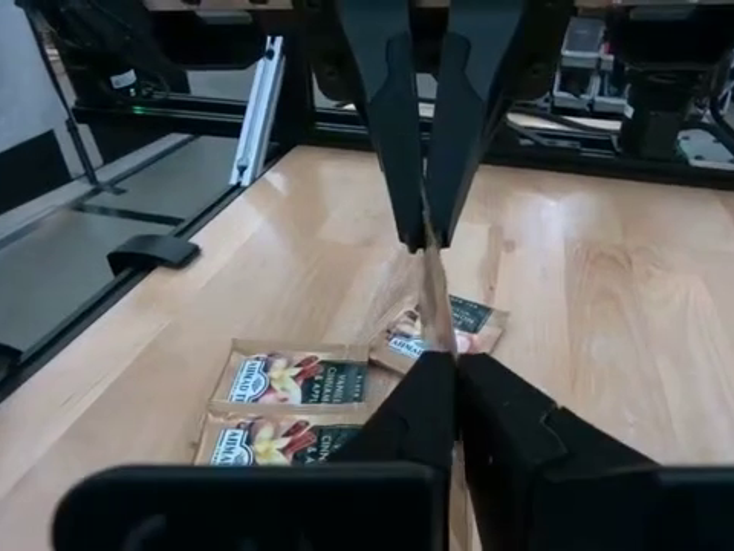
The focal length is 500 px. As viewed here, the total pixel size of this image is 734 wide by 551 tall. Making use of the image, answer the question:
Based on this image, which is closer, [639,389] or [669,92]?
[639,389]

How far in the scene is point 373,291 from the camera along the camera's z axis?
0.325 meters

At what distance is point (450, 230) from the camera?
0.368ft

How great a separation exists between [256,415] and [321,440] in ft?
0.121

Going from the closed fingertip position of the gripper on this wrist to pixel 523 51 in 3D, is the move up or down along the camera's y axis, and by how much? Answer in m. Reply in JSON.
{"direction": "up", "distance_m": 0.079}

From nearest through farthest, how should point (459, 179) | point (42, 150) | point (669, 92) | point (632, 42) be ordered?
point (459, 179), point (632, 42), point (669, 92), point (42, 150)

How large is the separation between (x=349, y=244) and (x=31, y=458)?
225 millimetres

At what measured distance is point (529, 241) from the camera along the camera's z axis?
37.3 centimetres

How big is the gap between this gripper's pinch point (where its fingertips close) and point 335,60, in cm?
8.9

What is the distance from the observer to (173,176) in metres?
2.471

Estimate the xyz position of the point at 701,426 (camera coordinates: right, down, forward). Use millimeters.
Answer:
(164, 74, 228)

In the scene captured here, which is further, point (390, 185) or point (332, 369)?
point (332, 369)

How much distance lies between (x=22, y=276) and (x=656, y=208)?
6.492ft

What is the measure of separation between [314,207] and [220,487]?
39.7cm

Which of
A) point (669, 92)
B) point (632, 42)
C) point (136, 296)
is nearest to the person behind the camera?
point (632, 42)

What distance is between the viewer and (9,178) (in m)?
2.005

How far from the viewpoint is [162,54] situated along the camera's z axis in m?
0.165

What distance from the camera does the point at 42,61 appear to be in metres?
2.054

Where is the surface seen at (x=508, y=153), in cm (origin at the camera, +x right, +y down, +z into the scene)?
(14.2, -12.2, 48.5)

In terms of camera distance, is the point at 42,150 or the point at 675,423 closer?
the point at 675,423

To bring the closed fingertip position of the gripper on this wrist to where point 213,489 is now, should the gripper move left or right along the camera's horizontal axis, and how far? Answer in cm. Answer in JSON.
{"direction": "left", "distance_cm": 3.0}

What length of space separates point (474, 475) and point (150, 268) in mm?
319

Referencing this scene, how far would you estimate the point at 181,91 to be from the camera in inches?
24.02

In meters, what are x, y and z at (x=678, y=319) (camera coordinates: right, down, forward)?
(0.194, 0.027, 0.292)

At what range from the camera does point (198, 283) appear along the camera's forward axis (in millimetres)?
336

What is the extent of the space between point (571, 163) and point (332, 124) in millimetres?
255

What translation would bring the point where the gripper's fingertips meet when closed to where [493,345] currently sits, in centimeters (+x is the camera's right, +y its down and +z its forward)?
(5.3, 2.1, 16.9)
